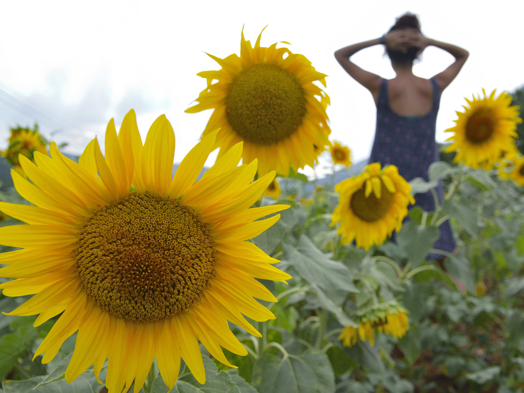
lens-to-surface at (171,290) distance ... 2.3 feet
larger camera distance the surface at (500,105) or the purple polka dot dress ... the purple polka dot dress
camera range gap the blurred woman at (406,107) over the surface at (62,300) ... 4.3 feet
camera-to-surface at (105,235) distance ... 2.3 feet
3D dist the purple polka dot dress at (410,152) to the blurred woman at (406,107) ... 0.8 feet
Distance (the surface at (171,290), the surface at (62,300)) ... 0.6 feet
